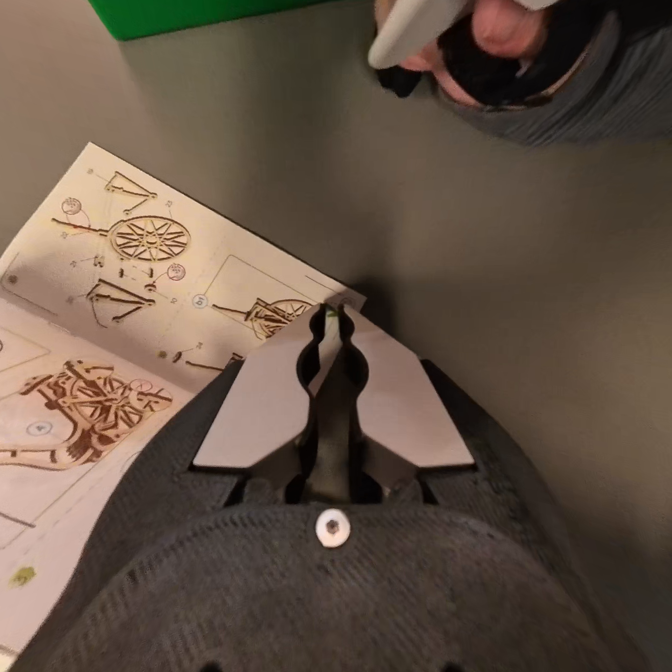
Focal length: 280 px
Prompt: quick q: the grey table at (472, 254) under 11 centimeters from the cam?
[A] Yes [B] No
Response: [B] No

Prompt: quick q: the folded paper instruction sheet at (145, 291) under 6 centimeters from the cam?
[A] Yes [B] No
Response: [B] No

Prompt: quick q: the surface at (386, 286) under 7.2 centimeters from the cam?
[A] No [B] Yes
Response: [A] No

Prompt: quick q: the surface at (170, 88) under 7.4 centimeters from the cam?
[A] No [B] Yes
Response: [A] No

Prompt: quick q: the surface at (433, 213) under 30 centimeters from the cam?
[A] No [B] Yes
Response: [B] Yes

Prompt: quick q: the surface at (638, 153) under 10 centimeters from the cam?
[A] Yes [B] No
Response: [B] No

